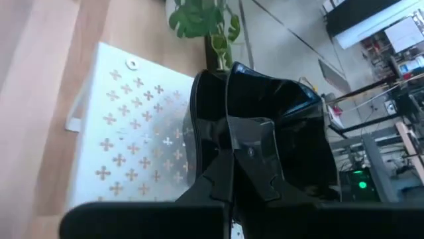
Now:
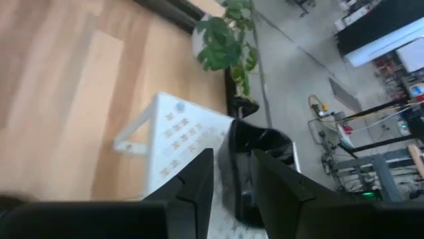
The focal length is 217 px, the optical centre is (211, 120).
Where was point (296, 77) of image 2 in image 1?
[286, 60]
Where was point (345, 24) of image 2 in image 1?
[333, 5]
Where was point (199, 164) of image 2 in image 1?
on the gripper
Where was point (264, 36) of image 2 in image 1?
[253, 19]
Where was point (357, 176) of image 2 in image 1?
[347, 156]
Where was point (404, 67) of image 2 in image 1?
[392, 47]
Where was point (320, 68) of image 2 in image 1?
[310, 50]
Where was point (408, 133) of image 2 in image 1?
[395, 112]
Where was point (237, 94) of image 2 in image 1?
[220, 67]
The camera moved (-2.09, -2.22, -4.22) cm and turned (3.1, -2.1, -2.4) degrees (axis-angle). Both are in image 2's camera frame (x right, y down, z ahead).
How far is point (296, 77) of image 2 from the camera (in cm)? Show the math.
Match in image 1: (286, 60)
Lens distortion: small
Corrected for the turn = (286, 60) rotated by (-3.1, 2.1, 2.4) degrees = (296, 75)
Parallax in y = 75 - 77 = -2 px, too small to triangulate
Depth ~ 300.7 cm
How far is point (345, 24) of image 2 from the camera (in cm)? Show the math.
Match in image 1: (333, 5)
Lens distortion: small
Corrected for the turn = (333, 5) rotated by (-3.1, 2.1, 2.4) degrees = (345, 23)
Parallax in y = 23 - 24 = -1 px, too small to triangulate
Depth ~ 457.4 cm
